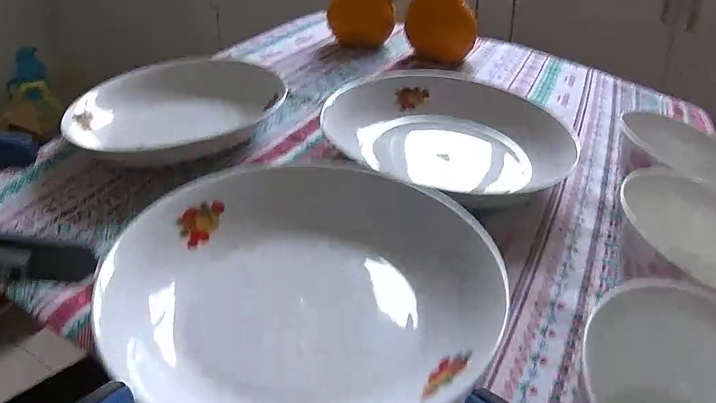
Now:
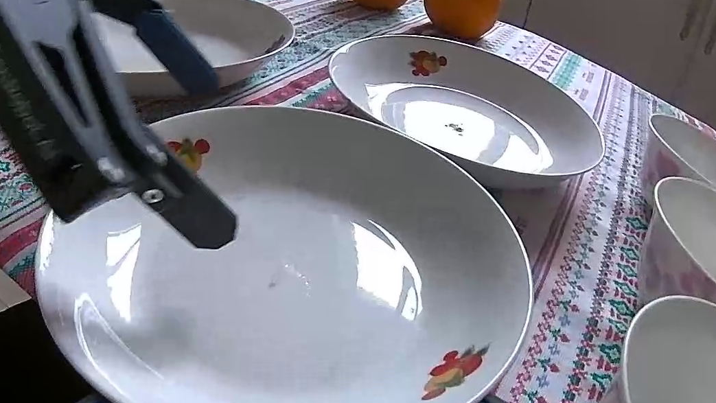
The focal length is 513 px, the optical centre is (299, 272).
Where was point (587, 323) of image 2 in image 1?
[573, 318]
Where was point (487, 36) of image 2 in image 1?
[469, 58]
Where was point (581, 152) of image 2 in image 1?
[559, 161]
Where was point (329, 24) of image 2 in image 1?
[319, 71]
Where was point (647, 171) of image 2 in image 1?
[624, 167]
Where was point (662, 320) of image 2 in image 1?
[628, 307]
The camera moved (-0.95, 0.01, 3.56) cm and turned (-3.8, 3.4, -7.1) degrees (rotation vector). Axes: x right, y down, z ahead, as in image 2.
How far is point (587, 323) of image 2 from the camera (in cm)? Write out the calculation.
Match in image 1: (573, 318)
Lens distortion: too large to triangulate
Estimated depth ≈ 20.4 cm
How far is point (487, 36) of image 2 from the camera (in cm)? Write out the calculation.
Match in image 1: (469, 58)
Lens distortion: too large to triangulate
Estimated depth ≈ 47.5 cm
